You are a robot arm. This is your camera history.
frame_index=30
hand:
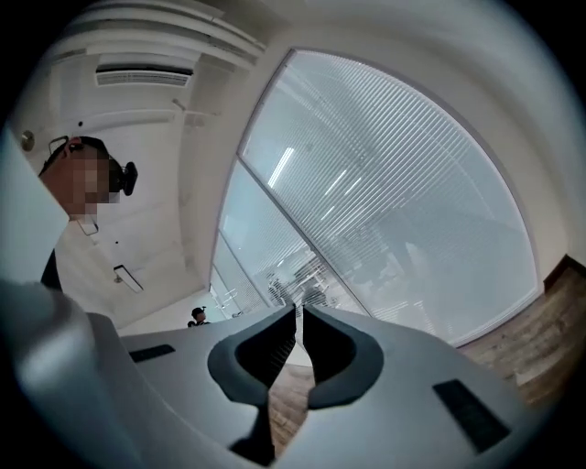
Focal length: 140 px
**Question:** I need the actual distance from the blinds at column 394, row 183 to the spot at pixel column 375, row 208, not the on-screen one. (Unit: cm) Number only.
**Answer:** 13.6

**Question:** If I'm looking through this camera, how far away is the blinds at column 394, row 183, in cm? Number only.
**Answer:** 49.6

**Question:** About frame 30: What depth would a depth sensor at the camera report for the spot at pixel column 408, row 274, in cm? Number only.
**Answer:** 54.7

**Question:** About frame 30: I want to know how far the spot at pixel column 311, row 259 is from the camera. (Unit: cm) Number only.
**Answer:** 89.4

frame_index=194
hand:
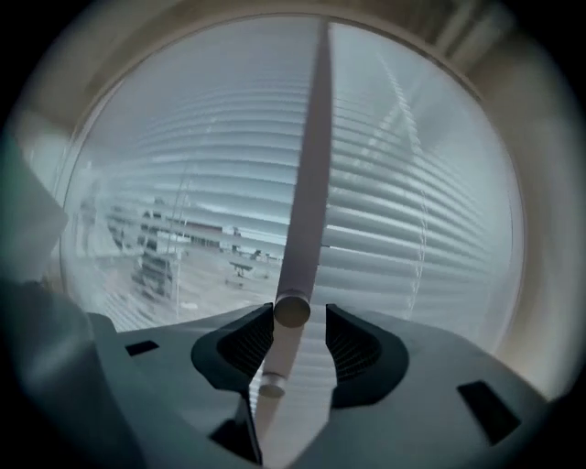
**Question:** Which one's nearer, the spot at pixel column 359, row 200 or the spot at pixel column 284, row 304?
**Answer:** spot at pixel column 284, row 304

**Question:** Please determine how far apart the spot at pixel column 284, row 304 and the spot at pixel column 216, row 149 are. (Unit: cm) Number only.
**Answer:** 20.9

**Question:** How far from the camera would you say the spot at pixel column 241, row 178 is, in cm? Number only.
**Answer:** 16.0

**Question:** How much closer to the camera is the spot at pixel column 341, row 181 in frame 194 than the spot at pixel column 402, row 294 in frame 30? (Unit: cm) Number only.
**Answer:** 43.1

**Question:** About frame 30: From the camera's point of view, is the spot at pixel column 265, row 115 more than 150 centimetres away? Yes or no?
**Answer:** no

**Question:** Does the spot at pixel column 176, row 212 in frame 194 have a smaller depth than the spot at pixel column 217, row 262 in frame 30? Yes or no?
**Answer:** yes

